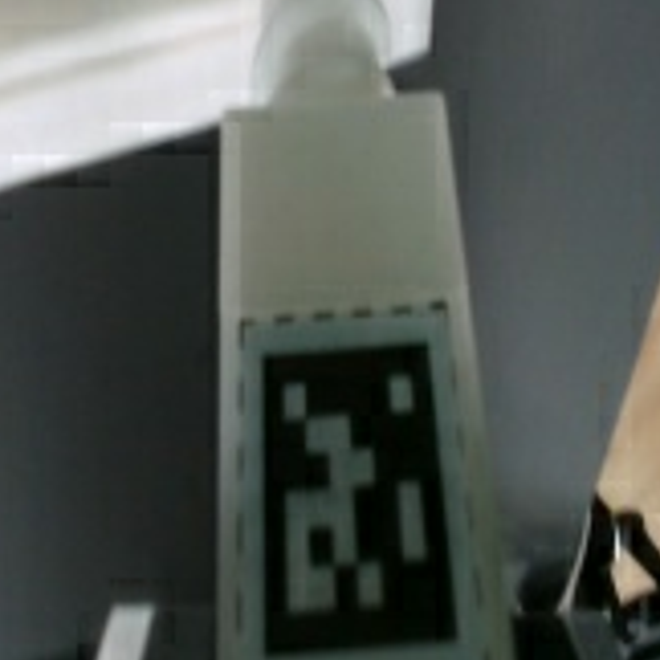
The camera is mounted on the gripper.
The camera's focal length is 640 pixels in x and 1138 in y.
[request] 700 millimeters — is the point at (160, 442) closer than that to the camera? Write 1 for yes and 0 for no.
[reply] 1
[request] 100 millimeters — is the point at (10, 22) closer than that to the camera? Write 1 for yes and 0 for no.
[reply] 0
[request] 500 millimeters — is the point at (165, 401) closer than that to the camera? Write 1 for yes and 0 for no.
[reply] 1
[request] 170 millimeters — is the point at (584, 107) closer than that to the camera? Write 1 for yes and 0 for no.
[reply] 0
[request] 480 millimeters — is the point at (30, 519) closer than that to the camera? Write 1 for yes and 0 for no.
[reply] 1
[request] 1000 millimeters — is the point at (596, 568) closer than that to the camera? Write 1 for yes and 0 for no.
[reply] 1
